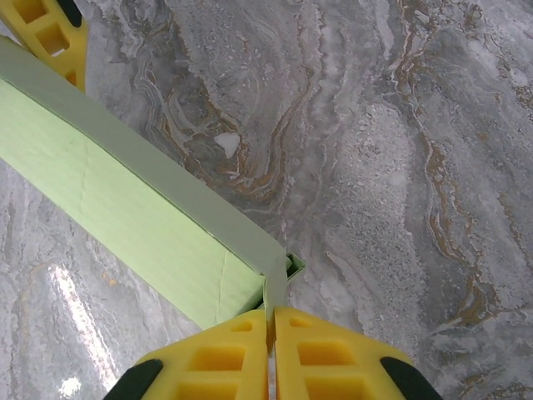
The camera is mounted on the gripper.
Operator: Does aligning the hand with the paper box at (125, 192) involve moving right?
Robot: No
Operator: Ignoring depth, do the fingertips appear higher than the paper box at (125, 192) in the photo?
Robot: No.
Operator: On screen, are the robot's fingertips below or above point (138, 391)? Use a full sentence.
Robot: The robot's fingertips appear above point (138, 391) in the photo.
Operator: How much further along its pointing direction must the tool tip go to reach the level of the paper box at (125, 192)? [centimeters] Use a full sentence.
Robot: Measured along the approach axis, the fingertips are short of the paper box at (125, 192) by 2.9 cm.
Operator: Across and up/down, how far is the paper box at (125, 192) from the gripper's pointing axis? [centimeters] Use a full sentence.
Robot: The sideways and vertical offset from the gripper's axis to the paper box at (125, 192) is 4.8 cm to the left and 2.9 cm up.
